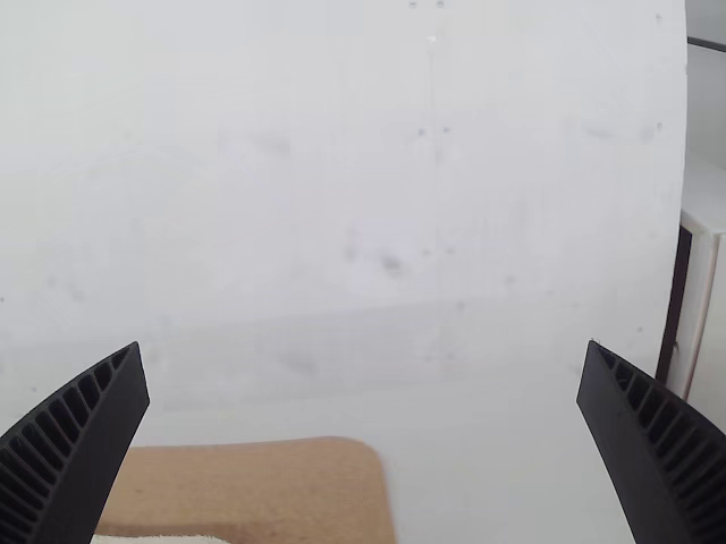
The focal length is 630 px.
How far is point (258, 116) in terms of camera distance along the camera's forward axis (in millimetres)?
671

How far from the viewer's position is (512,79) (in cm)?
68.0

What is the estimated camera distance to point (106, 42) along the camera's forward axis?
61.0 cm

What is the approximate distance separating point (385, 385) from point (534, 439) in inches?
16.03

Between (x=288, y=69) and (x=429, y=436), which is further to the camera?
(x=288, y=69)

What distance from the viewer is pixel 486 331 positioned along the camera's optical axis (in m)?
0.817

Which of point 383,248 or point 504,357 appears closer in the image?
point 383,248

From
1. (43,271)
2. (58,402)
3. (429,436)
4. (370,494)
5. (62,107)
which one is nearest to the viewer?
(58,402)

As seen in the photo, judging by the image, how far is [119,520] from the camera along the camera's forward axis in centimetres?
37.8

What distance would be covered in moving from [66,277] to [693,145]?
4.256 ft

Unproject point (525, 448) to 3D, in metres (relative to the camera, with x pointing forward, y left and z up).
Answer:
(0.436, -0.114, -0.120)

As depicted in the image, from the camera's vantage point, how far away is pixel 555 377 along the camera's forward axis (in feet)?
1.684

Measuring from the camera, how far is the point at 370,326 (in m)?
0.798

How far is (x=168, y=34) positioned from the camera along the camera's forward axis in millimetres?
619

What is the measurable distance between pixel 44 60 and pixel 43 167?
0.449ft

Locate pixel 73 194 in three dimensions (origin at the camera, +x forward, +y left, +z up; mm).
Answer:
(679, 365, 113)

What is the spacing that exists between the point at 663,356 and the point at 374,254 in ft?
1.677

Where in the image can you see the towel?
(158,540)
